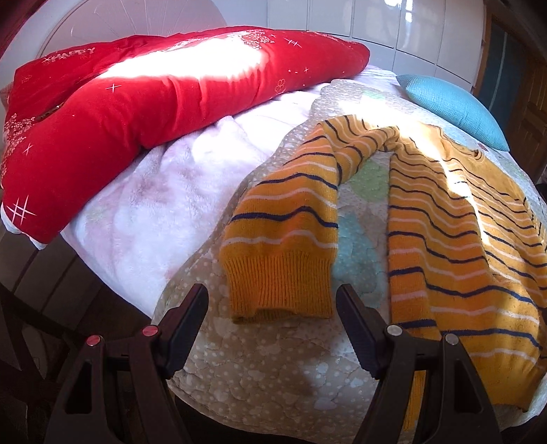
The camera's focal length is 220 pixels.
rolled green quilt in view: false
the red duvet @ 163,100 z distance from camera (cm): 21.9
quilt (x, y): 261,373
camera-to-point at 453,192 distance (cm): 22.5
